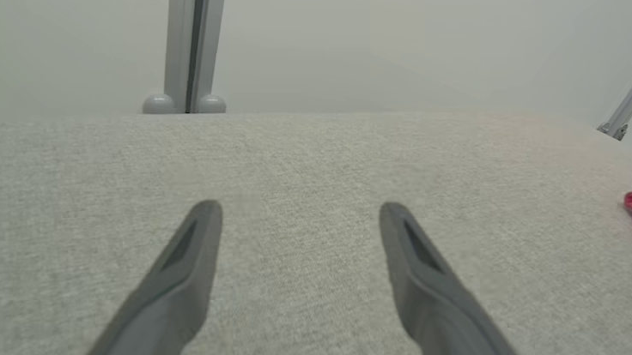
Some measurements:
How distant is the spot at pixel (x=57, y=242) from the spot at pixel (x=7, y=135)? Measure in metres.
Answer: 0.093 m
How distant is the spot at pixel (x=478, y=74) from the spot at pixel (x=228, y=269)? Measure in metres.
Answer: 0.748 m
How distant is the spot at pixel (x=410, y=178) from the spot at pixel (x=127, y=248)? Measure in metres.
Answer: 0.161 m
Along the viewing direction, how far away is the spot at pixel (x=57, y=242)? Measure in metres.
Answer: 0.150 m
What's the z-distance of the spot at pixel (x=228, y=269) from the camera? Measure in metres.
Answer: 0.157 m
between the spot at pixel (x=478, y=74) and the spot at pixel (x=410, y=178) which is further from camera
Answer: the spot at pixel (x=478, y=74)
